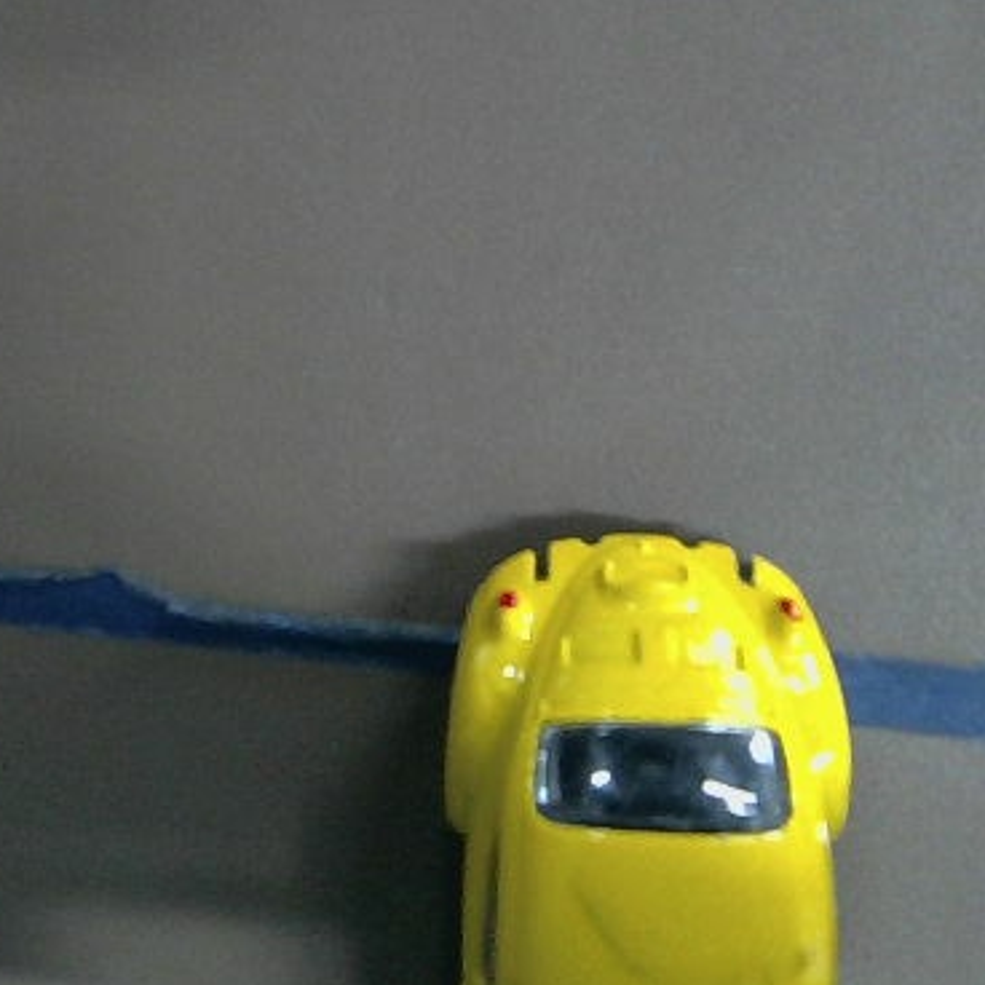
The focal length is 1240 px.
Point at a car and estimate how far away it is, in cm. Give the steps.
Position in the image: (649, 764)
Edge pixels: (445, 765), (849, 765)
Size in pixels = 849 - 445 = 404 px
Actual size ≈ 4.4 cm
Depth = focal length * actual size / size in pixels = 1240 * 4.4 / 404 = 13.5 cm
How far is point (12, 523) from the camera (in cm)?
16.6
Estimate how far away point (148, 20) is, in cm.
16.4
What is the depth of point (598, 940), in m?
0.123
